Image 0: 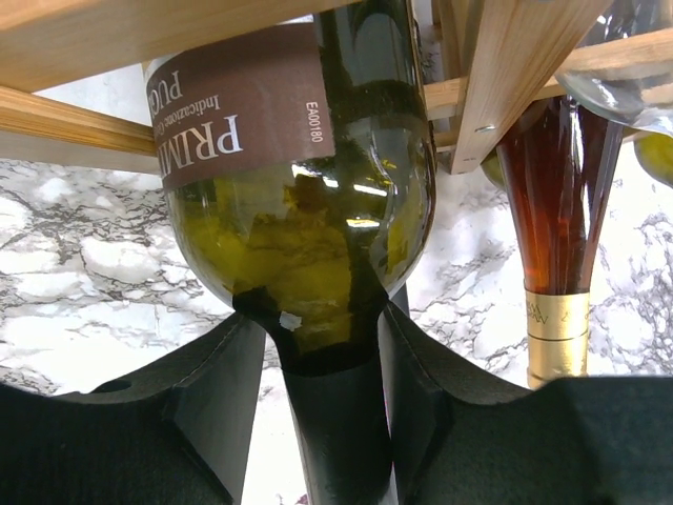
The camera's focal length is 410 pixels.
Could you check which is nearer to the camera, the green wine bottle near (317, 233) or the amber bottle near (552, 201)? green wine bottle
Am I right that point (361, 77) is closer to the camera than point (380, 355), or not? Yes
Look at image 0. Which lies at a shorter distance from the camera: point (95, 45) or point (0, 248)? point (95, 45)
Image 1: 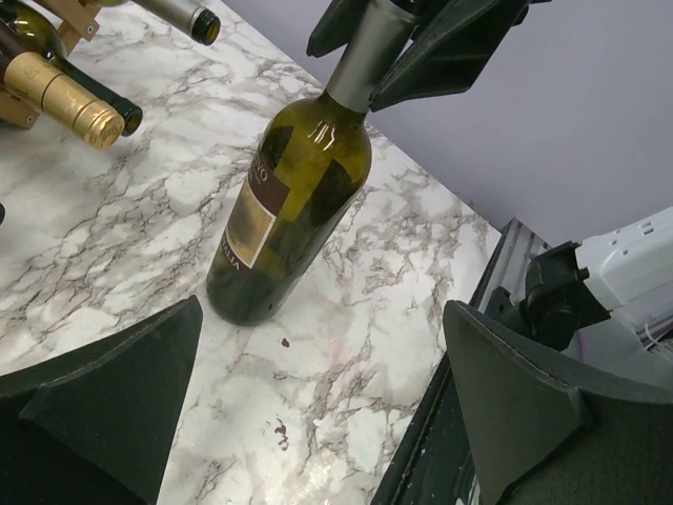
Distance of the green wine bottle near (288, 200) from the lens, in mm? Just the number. 259
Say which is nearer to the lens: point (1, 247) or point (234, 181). point (1, 247)
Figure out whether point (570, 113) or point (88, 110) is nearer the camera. point (88, 110)
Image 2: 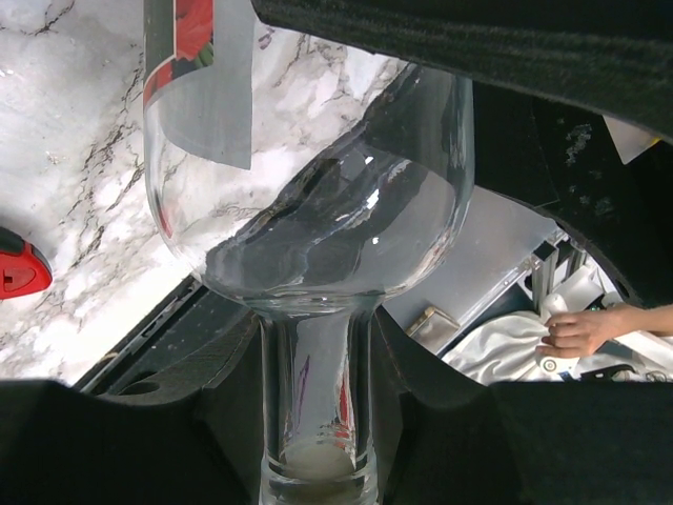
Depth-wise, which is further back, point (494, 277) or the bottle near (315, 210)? point (494, 277)
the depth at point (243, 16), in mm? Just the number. 88
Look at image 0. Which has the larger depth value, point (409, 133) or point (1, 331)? point (1, 331)
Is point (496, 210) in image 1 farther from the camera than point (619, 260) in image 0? Yes
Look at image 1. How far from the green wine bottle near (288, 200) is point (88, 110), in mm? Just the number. 137
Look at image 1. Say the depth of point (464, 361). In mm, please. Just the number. 125
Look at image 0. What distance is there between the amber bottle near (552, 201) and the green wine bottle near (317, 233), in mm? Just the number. 146
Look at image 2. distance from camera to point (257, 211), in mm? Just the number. 98
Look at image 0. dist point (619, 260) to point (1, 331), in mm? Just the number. 608
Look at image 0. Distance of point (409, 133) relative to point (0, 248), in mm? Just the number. 215
